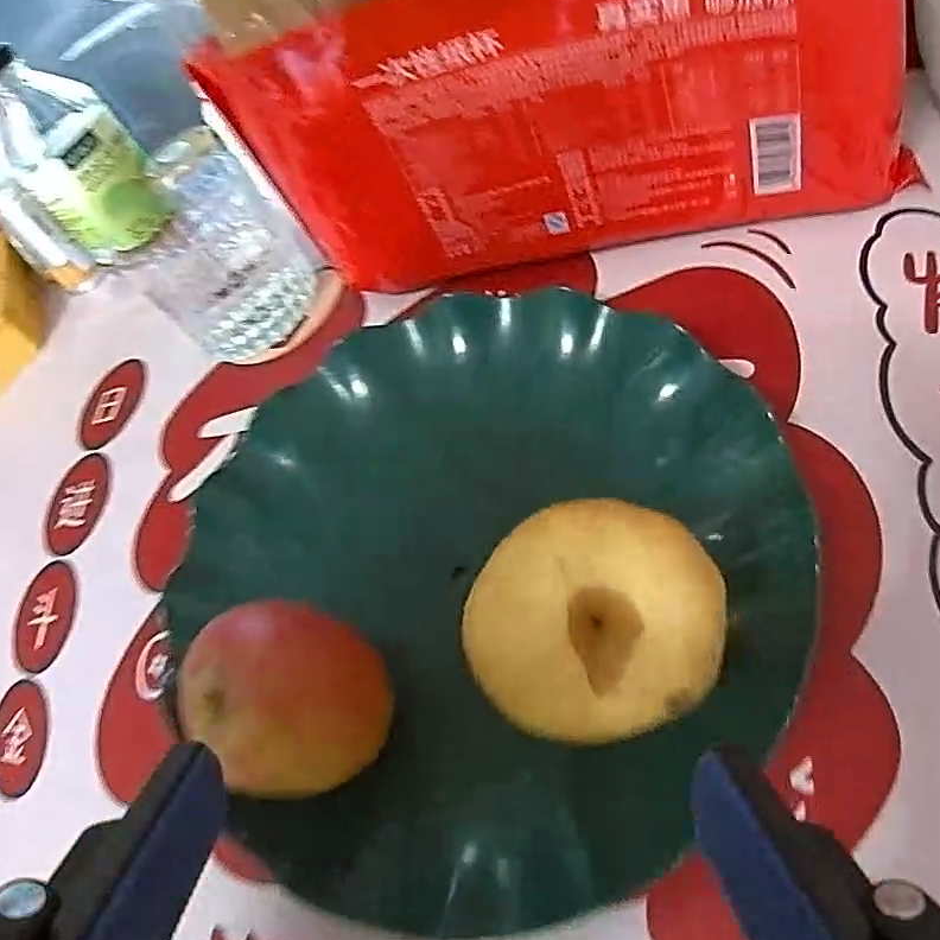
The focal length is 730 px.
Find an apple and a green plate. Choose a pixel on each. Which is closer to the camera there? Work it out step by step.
Apple: pixel (292, 699), depth ~ 20.4 cm
Green plate: pixel (366, 495), depth ~ 28.6 cm
Depths: 20.4 < 28.6
Closer to the camera: apple
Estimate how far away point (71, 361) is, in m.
0.435
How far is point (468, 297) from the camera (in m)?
0.284
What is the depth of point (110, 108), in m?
0.393
